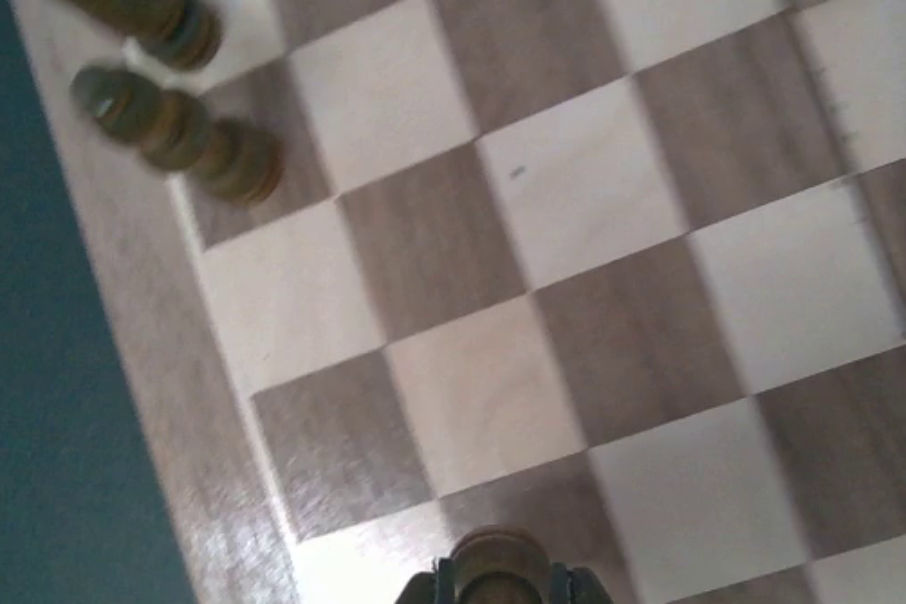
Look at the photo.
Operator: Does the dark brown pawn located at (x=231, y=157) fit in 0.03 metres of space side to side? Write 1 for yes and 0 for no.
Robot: 1
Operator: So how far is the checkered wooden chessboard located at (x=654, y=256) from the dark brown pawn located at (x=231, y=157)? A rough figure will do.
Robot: 8 centimetres.
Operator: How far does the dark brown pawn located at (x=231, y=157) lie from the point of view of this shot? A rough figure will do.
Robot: 13 centimetres.
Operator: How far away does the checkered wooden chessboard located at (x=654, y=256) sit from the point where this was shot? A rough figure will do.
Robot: 13 centimetres.
